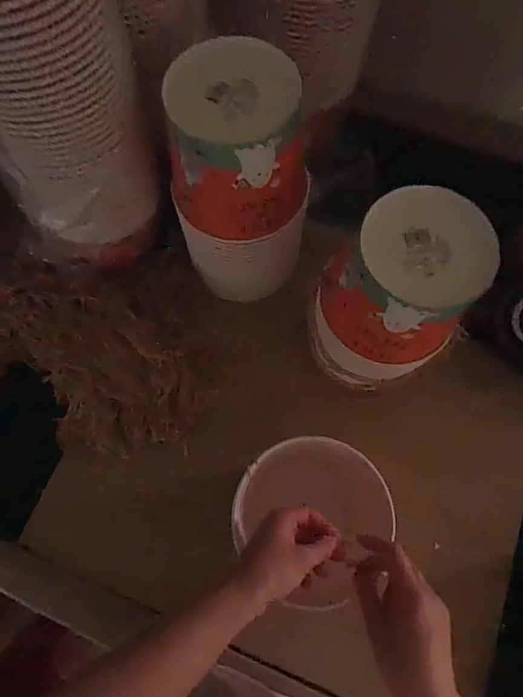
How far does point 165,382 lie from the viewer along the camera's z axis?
1.852 feet

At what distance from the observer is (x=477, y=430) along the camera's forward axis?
596 millimetres

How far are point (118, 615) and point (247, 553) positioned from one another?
300mm

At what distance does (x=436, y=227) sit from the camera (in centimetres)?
40.7

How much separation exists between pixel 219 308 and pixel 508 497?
1.531 feet

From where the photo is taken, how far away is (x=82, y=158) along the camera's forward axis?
0.425 meters

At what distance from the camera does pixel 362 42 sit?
0.565 metres

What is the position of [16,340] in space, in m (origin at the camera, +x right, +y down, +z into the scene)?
(-0.345, -0.011, 0.610)

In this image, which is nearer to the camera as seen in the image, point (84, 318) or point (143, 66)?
point (143, 66)

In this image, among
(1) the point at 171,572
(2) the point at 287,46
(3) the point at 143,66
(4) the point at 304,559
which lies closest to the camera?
(4) the point at 304,559

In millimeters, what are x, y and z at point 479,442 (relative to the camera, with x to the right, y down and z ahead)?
(296, 128, 591)

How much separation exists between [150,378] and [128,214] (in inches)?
7.95

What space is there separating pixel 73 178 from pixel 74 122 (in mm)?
51

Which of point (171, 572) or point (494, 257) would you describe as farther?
point (171, 572)

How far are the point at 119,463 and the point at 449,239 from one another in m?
0.465

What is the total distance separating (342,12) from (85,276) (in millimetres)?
460

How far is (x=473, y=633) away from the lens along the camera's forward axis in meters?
0.535

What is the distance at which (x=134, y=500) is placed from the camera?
1.877 feet

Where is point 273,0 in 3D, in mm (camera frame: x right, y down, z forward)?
(14, -394, 492)

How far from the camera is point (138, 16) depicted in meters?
0.403

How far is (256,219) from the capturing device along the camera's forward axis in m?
0.463

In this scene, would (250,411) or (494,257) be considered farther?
(250,411)

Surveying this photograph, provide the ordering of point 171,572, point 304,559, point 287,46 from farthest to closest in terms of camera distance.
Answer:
point 171,572
point 287,46
point 304,559
